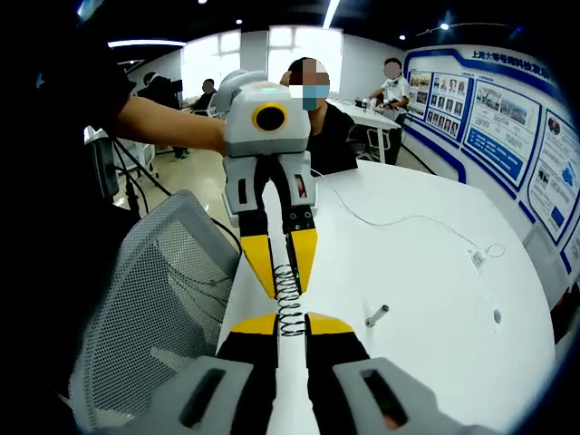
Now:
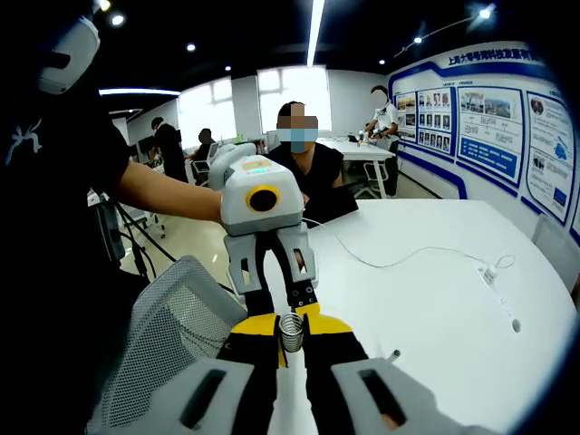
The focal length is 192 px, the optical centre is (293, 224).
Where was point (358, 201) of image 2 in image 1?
[358, 161]
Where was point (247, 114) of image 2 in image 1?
[254, 67]
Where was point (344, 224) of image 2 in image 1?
[343, 179]
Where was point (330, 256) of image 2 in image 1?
[325, 207]
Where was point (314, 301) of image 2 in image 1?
[312, 227]
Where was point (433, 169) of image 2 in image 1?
[436, 150]
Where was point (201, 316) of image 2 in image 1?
[192, 254]
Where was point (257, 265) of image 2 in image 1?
[255, 188]
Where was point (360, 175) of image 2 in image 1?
[362, 139]
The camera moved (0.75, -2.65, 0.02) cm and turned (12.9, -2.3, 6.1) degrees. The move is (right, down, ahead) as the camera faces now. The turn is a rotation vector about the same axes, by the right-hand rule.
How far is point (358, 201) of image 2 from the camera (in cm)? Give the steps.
In image 1: (358, 161)
Lens distortion: too large to triangulate
Depth ≈ 74.6 cm
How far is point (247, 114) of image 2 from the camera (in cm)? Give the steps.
In image 1: (254, 67)
Lens distortion: too large to triangulate
Depth ≈ 398.3 cm
